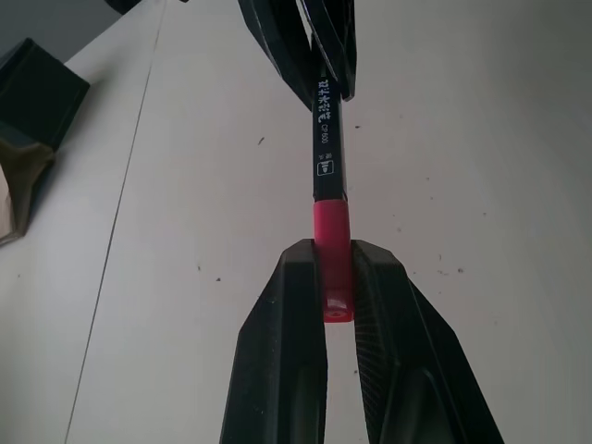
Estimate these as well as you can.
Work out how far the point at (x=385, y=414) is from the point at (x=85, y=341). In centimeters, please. 22.7
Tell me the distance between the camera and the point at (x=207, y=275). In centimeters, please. 20.2
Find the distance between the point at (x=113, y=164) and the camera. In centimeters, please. 32.6
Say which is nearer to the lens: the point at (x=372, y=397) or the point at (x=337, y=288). point at (x=372, y=397)
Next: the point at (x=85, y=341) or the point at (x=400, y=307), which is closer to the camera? point at (x=400, y=307)
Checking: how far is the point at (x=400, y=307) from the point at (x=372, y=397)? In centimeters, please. 1.9
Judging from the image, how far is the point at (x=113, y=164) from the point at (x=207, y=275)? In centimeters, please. 18.8
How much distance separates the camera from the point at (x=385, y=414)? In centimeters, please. 6.3
